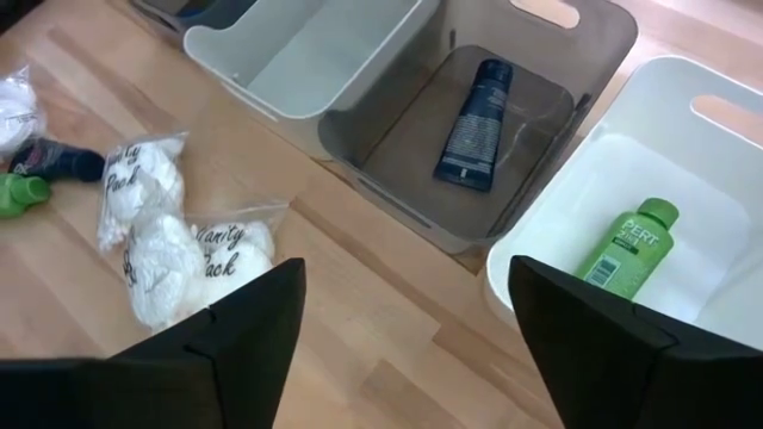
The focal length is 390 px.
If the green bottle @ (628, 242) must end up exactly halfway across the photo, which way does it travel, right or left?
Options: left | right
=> left
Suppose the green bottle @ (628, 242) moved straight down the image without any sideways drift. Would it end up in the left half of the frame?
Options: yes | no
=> no
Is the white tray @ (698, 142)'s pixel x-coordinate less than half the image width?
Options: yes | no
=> no
